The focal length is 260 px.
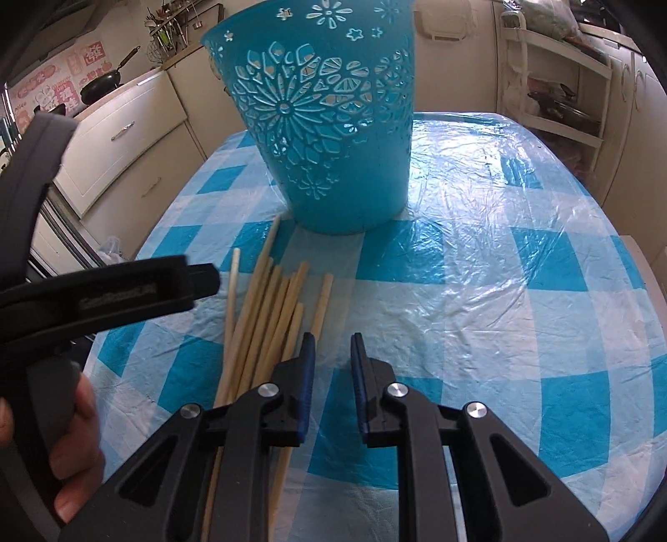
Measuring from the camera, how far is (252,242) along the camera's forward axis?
0.198 meters

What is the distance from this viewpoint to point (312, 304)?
15.2 centimetres

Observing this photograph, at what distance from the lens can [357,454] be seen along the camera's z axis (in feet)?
0.315

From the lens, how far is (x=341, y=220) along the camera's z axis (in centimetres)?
17.1

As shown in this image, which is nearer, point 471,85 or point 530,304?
point 530,304

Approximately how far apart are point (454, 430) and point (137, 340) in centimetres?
22.2

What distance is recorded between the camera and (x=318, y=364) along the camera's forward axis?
12.8 centimetres

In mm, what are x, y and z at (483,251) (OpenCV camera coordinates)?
(98, -19, 147)

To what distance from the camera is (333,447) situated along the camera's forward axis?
100 millimetres

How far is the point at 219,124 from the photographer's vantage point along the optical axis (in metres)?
1.029

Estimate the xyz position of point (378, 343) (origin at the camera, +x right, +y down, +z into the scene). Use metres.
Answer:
(0.023, 0.033, 0.129)

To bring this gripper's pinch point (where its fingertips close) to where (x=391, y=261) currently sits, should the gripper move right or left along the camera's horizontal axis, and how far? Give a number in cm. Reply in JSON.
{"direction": "right", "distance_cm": 3.6}

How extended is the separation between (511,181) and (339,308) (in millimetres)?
197

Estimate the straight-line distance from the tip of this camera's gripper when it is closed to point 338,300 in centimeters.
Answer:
3.2

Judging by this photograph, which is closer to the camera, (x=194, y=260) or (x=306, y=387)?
(x=306, y=387)

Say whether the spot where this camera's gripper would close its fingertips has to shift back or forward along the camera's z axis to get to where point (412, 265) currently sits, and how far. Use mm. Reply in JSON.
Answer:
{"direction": "forward", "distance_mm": 25}

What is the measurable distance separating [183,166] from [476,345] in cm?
146.0

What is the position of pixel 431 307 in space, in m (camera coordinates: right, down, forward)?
(0.054, 0.015, 0.134)

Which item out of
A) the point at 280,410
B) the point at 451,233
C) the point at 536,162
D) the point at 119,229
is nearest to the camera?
the point at 280,410

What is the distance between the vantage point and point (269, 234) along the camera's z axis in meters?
0.194

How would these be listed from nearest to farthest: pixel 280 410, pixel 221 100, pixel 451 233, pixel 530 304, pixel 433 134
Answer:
pixel 280 410, pixel 530 304, pixel 451 233, pixel 433 134, pixel 221 100

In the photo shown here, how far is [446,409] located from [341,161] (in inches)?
5.05

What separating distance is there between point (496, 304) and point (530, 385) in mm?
50

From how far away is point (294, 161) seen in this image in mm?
135

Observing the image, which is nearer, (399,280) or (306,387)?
(306,387)

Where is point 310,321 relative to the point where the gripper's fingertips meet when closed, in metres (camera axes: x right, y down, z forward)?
(-0.014, -0.013, 0.016)

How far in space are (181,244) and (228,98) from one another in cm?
110.2
